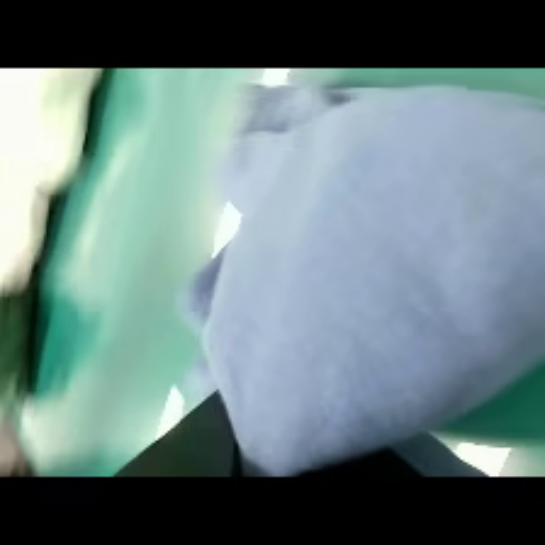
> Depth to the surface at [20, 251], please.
About 26.5 in.
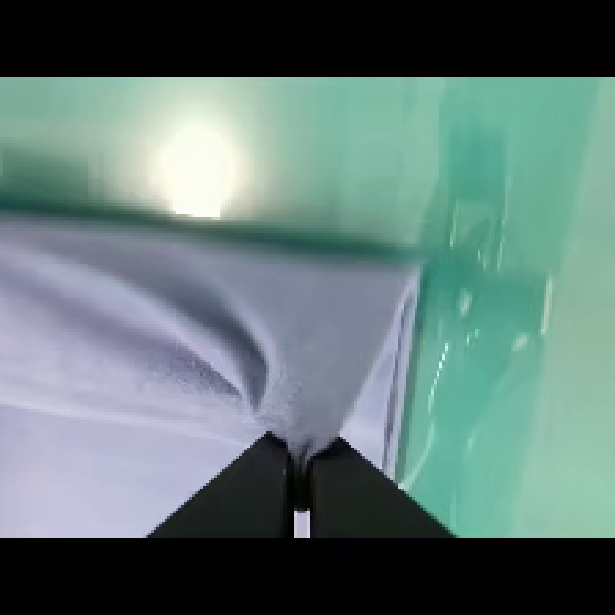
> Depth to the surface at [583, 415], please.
About 9.7 in.
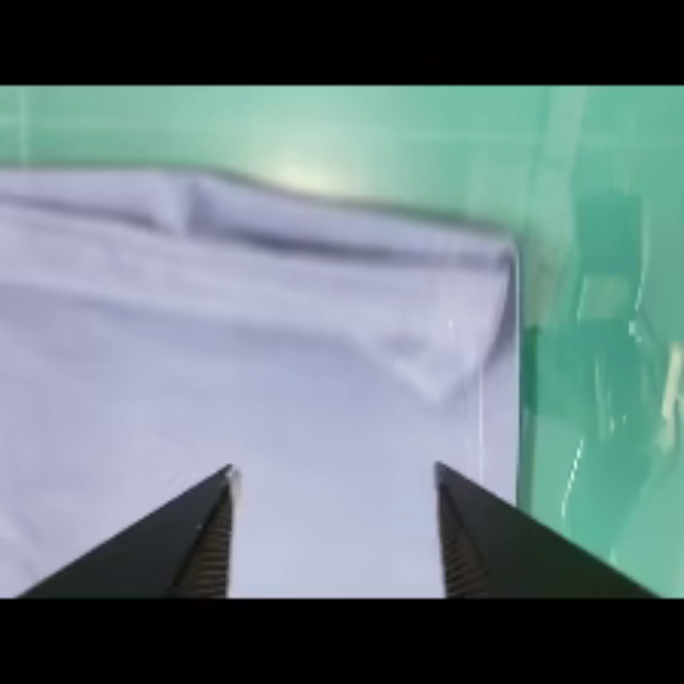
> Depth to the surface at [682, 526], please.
About 9.6 in.
